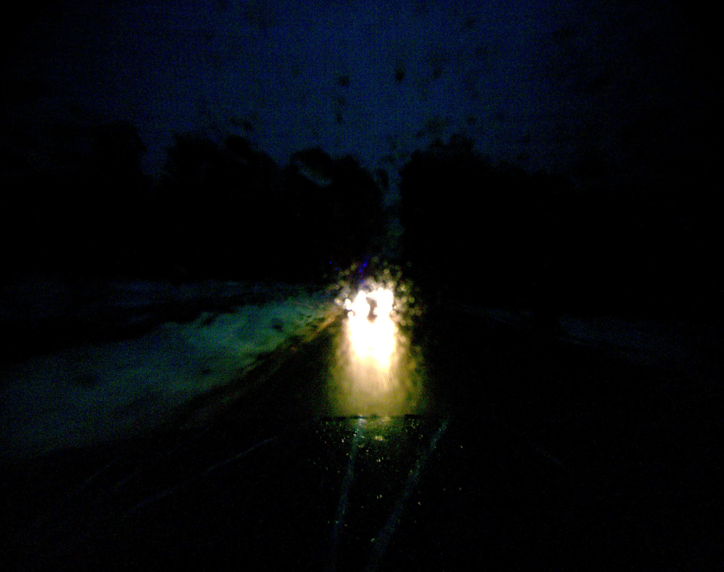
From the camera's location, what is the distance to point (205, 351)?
4.57 metres

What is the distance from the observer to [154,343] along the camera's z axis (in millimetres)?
4218

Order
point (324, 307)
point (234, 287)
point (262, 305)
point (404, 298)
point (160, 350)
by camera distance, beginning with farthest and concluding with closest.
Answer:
point (404, 298) > point (234, 287) > point (324, 307) > point (262, 305) > point (160, 350)

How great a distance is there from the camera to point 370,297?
618 inches

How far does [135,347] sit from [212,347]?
1.13 m

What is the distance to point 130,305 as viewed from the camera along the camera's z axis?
6.51m

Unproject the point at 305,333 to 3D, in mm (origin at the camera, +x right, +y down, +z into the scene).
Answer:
(-1846, 1419, 8053)

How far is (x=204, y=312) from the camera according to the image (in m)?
6.01

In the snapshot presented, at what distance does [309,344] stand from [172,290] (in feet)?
23.7

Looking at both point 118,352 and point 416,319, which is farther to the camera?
point 416,319

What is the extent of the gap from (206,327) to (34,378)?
114 inches

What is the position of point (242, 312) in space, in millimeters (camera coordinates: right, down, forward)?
(-3646, 701, 7675)

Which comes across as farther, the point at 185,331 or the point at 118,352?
the point at 185,331

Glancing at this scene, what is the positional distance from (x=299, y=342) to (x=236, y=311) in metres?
2.17

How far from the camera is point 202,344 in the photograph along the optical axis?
4.80 meters

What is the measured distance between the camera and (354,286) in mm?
36732

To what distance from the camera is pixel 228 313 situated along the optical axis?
697 centimetres

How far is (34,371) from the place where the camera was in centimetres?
285

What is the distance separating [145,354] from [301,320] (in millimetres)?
5593

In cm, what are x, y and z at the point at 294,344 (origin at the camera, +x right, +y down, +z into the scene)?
(-183, 148, 677)

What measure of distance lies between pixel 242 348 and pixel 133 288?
26.8ft

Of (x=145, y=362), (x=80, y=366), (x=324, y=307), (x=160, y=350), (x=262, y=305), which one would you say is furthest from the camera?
(x=324, y=307)

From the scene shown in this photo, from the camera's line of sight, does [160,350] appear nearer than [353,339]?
Yes
